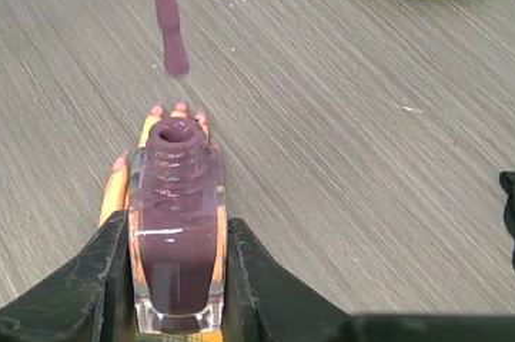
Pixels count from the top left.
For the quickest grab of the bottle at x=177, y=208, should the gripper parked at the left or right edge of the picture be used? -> left
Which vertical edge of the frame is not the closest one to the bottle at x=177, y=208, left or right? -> right
